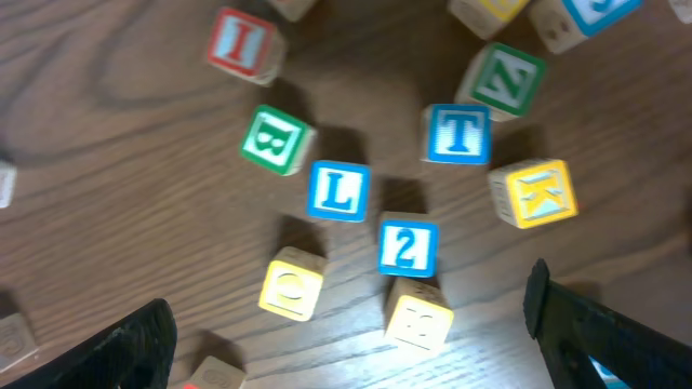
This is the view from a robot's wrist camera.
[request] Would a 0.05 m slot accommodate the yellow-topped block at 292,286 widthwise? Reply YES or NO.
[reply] YES
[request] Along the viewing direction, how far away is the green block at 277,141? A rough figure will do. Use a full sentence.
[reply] The green block at 277,141 sits 0.19 m from the camera.
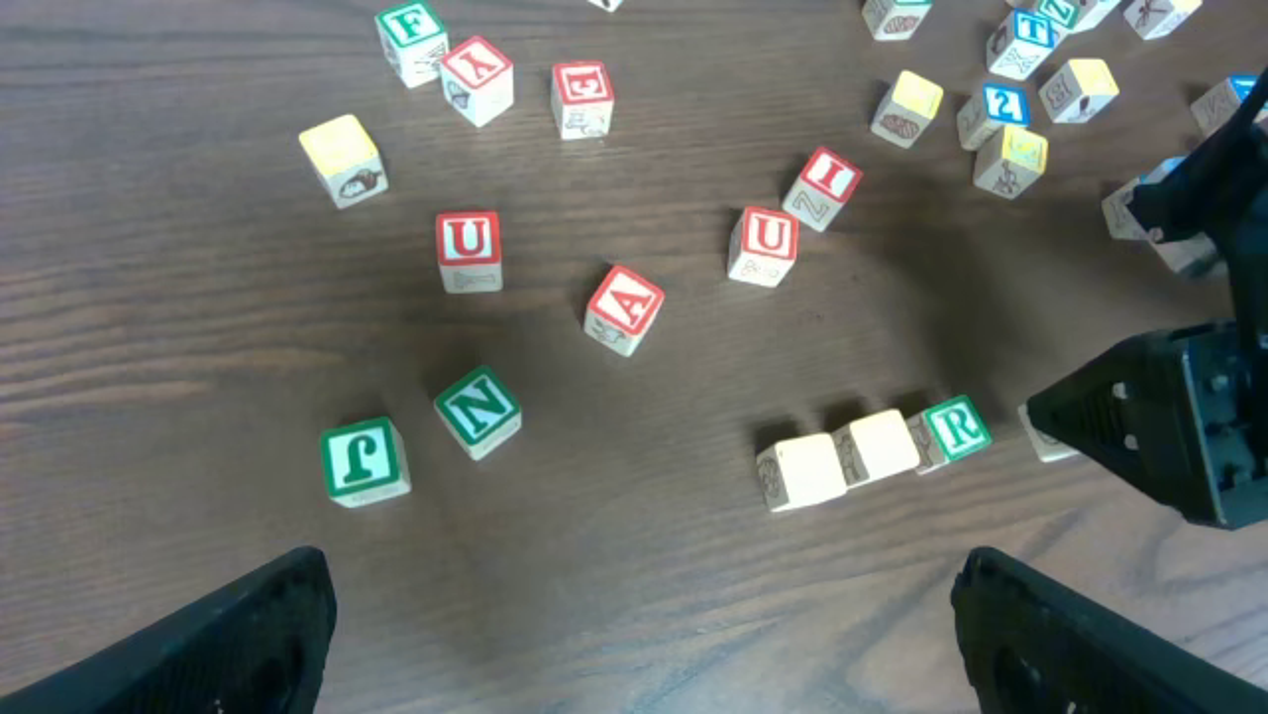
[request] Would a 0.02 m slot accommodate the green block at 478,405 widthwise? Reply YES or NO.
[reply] NO
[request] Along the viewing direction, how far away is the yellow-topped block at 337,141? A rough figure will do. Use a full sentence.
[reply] The yellow-topped block at 337,141 sits 0.32 m from the camera.
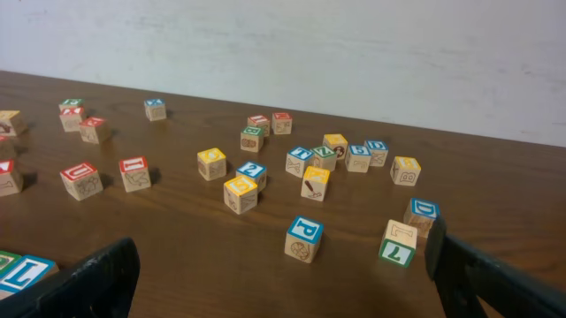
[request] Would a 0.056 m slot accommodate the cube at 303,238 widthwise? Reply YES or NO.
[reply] YES
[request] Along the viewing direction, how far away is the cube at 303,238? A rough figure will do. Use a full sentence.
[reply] The cube at 303,238 sits 0.28 m from the camera.
